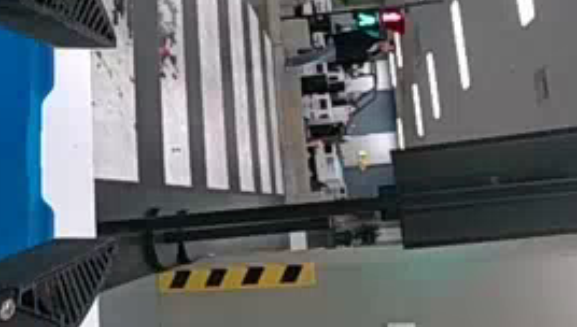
Q: Estimate the distance between the camera and the surface at [539, 261]. Use m. Digits only.
A: 2.13
Q: Estimate the distance between the camera and the surface at [491, 31]. Use m. Digits only.
A: 5.16
Q: Estimate the distance between the camera and the surface at [420, 263]. Use m. Digits only.
A: 2.21
